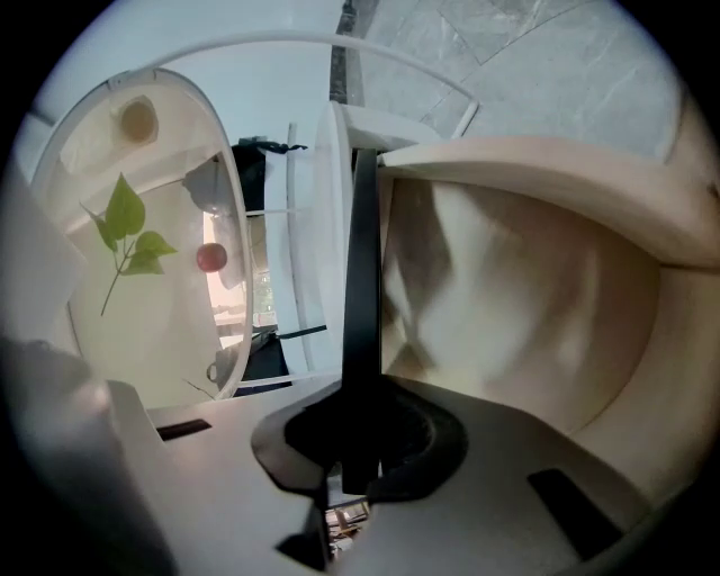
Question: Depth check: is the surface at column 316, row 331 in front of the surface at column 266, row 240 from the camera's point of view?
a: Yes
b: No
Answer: b

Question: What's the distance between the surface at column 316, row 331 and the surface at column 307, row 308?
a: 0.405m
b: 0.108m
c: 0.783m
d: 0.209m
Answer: b

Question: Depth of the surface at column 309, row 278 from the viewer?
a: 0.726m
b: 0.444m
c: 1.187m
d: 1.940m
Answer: a

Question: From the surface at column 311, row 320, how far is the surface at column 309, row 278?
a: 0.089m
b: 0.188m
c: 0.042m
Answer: b

